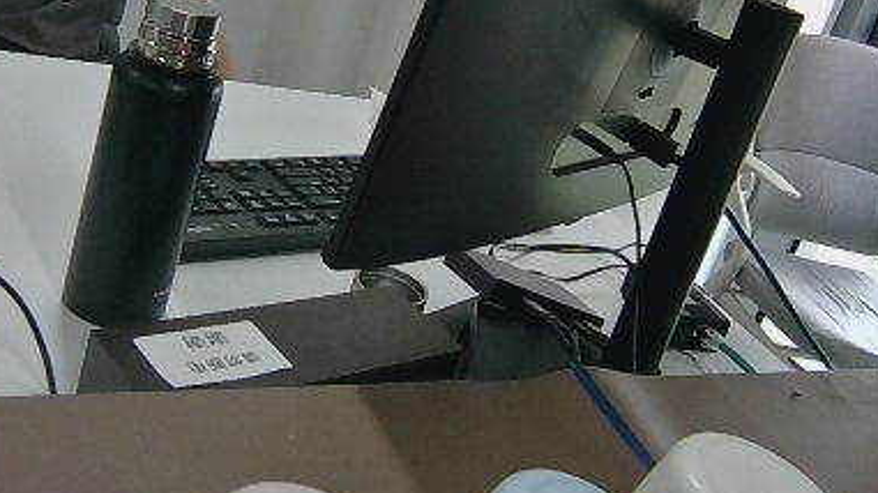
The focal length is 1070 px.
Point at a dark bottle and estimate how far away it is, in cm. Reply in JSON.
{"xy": [162, 100], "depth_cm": 66.2}
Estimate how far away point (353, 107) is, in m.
1.27
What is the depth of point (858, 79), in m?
2.18
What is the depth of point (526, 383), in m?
0.62
